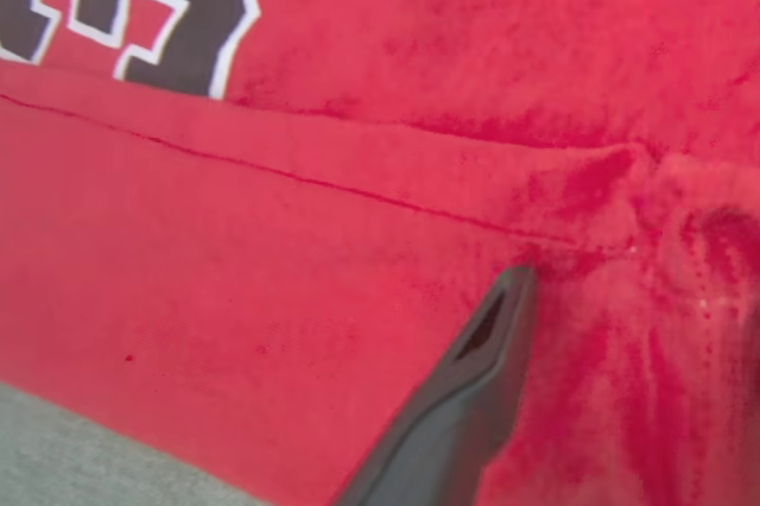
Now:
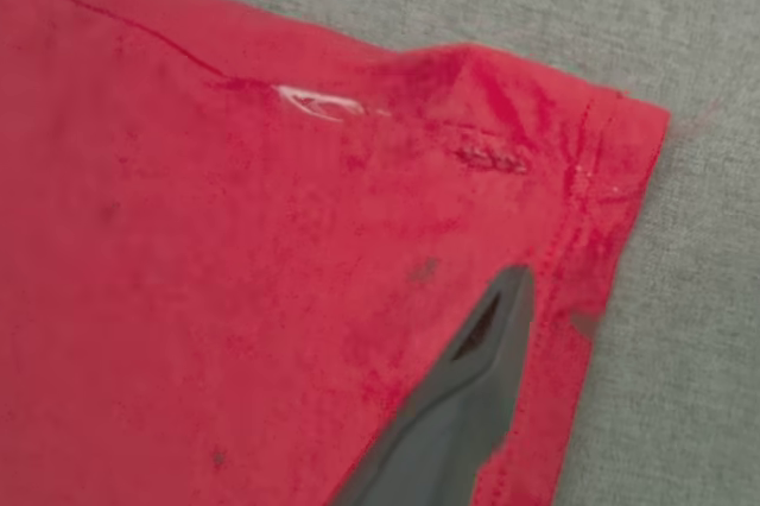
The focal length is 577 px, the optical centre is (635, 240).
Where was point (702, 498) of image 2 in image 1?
out of view
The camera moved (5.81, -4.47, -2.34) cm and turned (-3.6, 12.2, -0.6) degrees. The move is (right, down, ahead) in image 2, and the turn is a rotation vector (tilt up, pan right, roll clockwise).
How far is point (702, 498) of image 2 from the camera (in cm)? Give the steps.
In image 1: out of view, so can't triangulate
Estimated depth ≈ 14.5 cm
